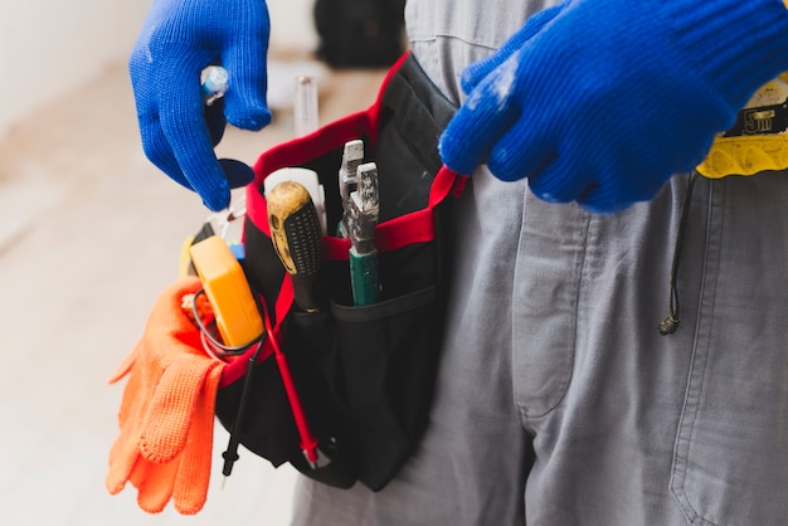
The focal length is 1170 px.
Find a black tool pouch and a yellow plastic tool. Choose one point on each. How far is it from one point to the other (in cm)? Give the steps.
Black tool pouch: pixel (345, 339), depth ≈ 91.0 cm
Yellow plastic tool: pixel (227, 292), depth ≈ 91.1 cm
Gap across the image ≈ 9.9 cm
Depth gap = 91.1 - 91.0 = 0.1 cm
Total distance = √(gap across the image² + depth gap²) = √(9.9² + 0.1²) = 9.9 cm
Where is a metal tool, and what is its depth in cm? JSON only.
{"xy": [364, 237], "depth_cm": 85.5}
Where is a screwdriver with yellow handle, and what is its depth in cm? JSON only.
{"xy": [297, 240], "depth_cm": 84.7}
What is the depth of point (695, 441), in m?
0.806
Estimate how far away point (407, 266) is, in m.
0.894
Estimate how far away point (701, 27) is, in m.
0.671
